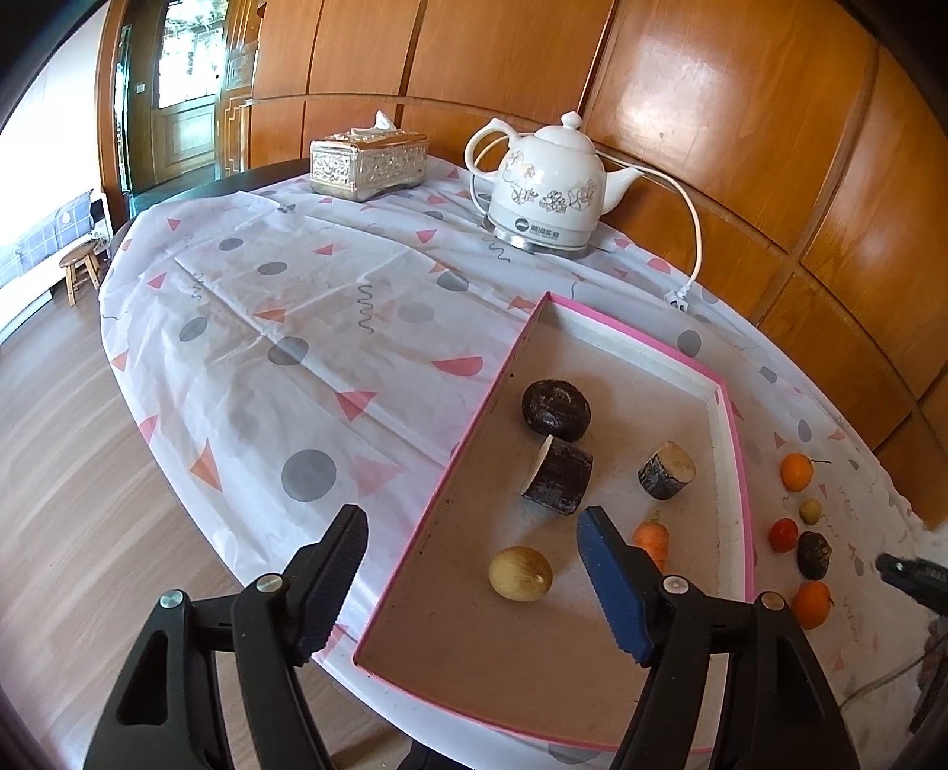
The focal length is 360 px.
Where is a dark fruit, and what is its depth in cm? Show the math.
Location: (554, 407)
Endpoints: (522, 399), (590, 417)
Apparent size = sqrt((590 - 522)^2 + (417 - 399)^2) = 70 px
True size: about 4.5 cm
Depth = focal length * true size / apparent size = 360 * 4.5 / 70 = 23.1 cm
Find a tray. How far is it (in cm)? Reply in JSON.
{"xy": [541, 669], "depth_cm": 13.6}
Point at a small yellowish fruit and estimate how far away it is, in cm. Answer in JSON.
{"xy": [521, 573], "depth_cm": 14.6}
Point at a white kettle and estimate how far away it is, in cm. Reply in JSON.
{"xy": [554, 188], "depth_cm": 37.2}
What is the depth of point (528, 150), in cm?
36.4
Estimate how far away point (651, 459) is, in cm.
21.1
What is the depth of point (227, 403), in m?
0.198
